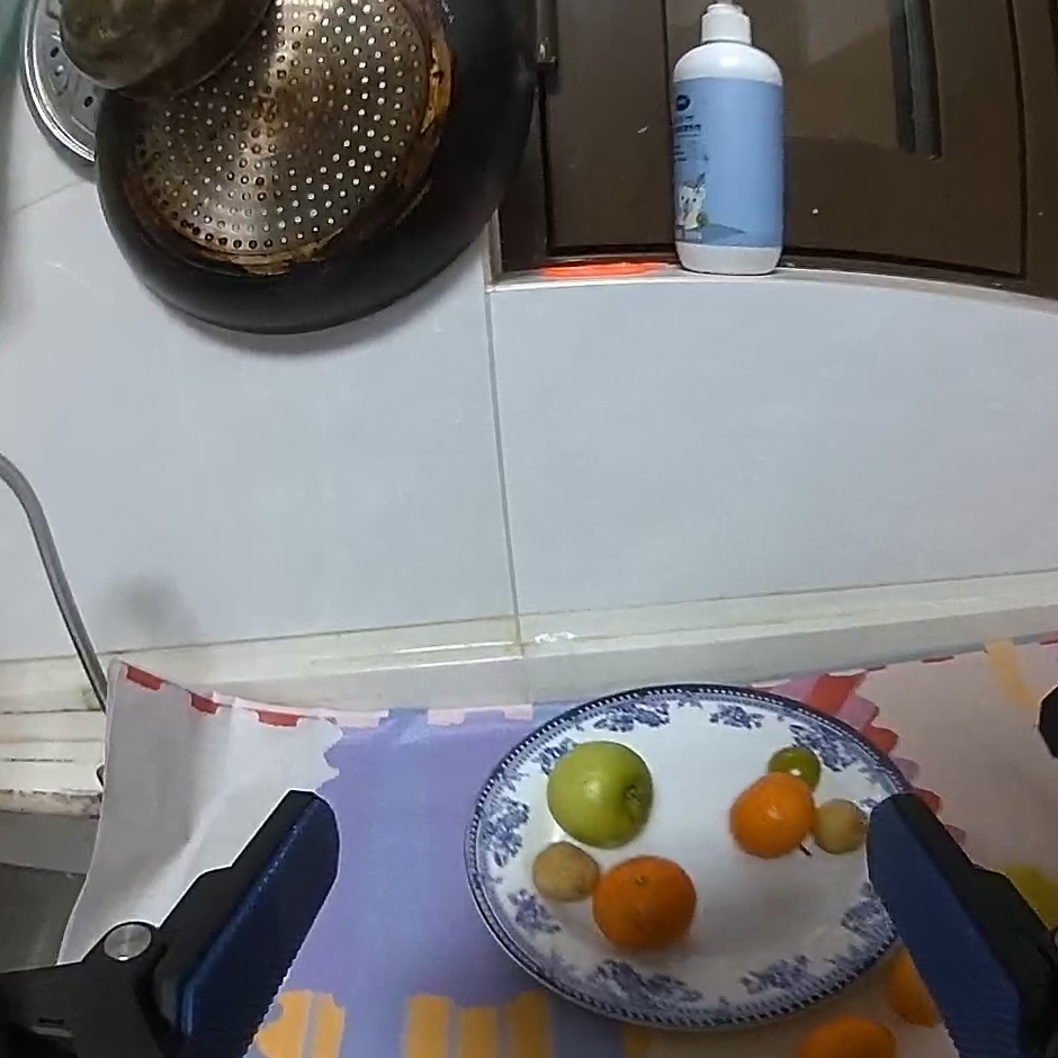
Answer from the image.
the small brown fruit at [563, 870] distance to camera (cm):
27.9
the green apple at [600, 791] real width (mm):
50
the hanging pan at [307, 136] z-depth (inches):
8.9
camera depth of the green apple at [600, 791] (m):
0.299
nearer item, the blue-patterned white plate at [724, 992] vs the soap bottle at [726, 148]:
blue-patterned white plate
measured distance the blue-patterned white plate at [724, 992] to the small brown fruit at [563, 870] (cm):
8.6
